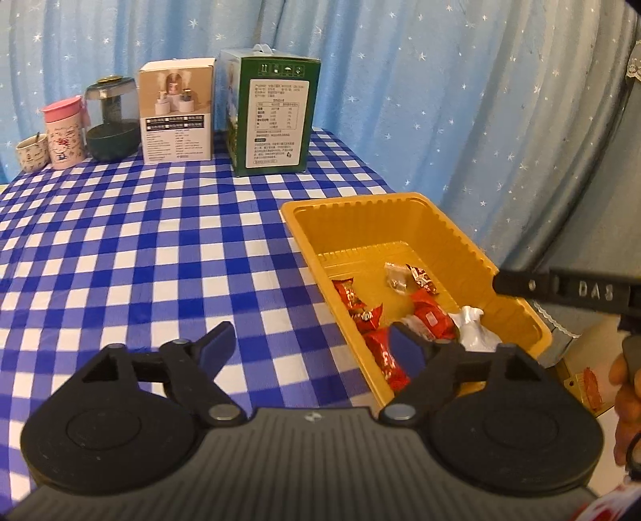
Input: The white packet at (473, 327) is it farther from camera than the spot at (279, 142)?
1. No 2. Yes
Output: 1
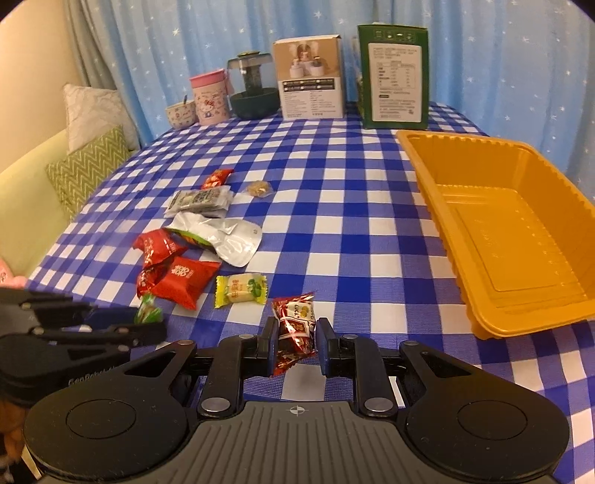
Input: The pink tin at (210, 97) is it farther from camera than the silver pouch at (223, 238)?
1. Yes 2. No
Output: 1
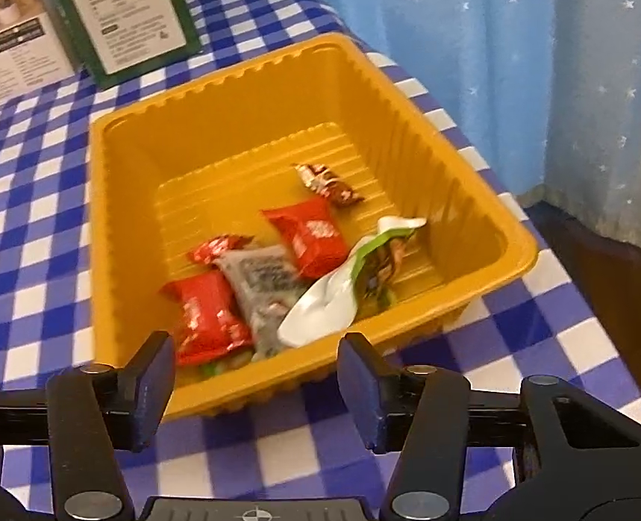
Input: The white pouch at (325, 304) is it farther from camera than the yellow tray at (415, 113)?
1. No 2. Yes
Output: 1
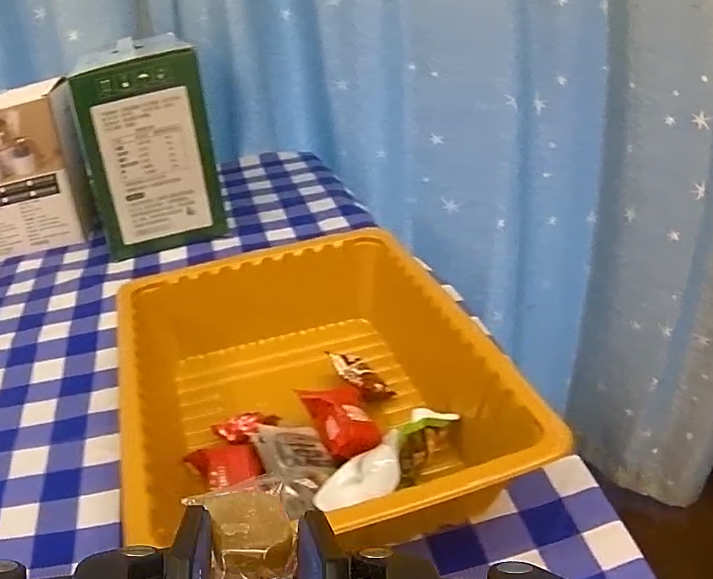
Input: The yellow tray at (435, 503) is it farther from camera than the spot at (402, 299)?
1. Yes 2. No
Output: 2
